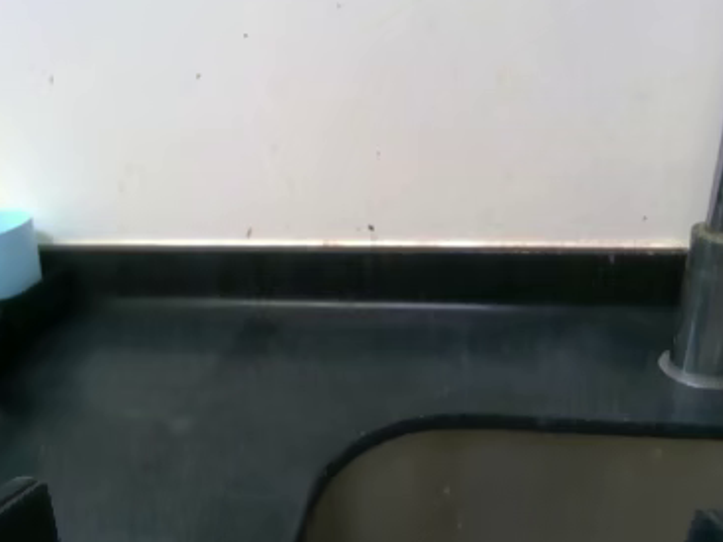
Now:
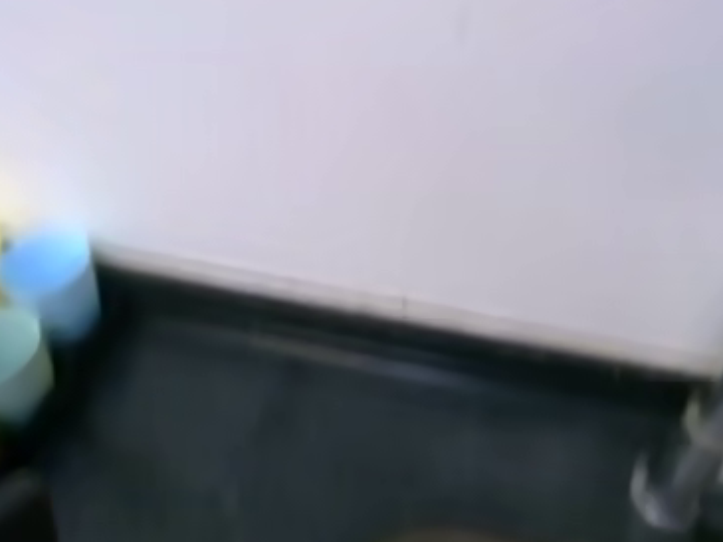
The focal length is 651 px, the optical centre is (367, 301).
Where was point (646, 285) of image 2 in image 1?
[618, 144]
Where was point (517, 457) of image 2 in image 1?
[519, 356]
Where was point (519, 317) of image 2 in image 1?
[495, 219]
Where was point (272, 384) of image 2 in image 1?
[232, 333]
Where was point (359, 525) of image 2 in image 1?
[339, 428]
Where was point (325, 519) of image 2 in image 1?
[298, 428]
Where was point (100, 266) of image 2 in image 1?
[44, 246]
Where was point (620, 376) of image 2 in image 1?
[617, 267]
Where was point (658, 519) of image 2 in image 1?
[700, 382]
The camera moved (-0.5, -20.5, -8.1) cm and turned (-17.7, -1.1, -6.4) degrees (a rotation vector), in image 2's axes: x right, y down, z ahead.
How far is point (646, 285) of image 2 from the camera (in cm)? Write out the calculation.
Same point in image 1: (618, 144)
Lens distortion: small
With the camera's turn undone = (618, 144) rotated by (17.7, 1.1, 6.4) degrees = (697, -60)
Disparity in y = -60 − 285 = -345 px
Pixels from centre = -60 − 301 = -361 px
Depth = (focal length × move down − pixels from centre × move ahead) ÷ disparity = (651 × (-20.5) − (-361) × (-8.1)) ÷ (-345) = (-13345.5 − 2924.1) ÷ (-345) = -16269.6 ÷ (-345) = 47.2 cm
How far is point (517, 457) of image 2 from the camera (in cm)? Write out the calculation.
Same point in image 1: (519, 356)
Lens distortion: small
With the camera's turn undone = (519, 356) rotated by (17.7, 1.1, 6.4) degrees = (539, 170)
Disparity in y = 170 − 457 = -287 px
Pixels from centre = 170 − 301 = -131 px
Depth = (focal length × move down − pixels from centre × move ahead) ÷ disparity = (651 × (-20.5) − (-131) × (-8.1)) ÷ (-287) = (-13345.5 − 1061.1) ÷ (-287) = -14406.6 ÷ (-287) = 50.2 cm
